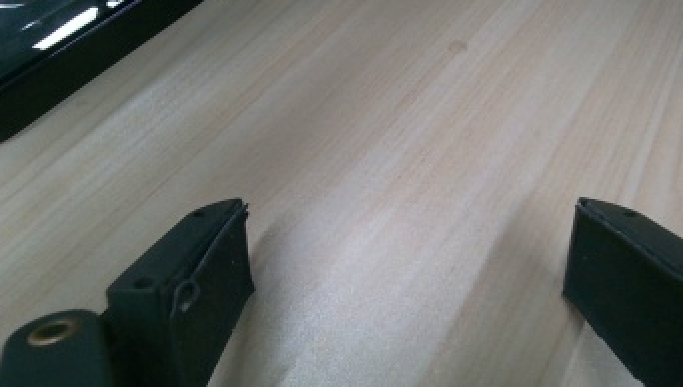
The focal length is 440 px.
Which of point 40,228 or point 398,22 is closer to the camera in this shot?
point 40,228

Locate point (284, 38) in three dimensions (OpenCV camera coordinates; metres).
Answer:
(-0.019, -0.052, 0.147)

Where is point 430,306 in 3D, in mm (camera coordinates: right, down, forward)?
(21, 26, 100)

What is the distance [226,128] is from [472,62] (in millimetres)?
80

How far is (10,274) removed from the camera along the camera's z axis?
0.110 m

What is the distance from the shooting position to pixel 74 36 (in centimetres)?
13.3

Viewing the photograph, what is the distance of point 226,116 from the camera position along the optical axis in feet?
0.432

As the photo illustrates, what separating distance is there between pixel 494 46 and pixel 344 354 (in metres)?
0.109

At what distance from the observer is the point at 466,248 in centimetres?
10.7

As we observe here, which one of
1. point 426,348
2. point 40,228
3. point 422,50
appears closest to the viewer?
point 426,348

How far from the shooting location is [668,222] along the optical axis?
107mm

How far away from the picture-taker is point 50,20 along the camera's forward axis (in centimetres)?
13.6

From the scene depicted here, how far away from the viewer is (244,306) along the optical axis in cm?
10.2

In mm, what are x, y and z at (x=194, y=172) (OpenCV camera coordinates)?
(-40, -6, 122)

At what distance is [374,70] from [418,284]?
71mm

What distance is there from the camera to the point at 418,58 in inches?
5.53

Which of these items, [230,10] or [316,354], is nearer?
[316,354]

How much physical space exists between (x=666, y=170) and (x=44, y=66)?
178mm

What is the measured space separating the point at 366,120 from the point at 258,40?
0.049 metres

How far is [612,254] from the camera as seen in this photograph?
2.91 inches

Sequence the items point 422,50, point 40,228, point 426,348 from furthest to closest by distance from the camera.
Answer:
point 422,50
point 40,228
point 426,348

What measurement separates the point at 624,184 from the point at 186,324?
0.372 feet

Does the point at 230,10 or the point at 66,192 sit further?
the point at 230,10
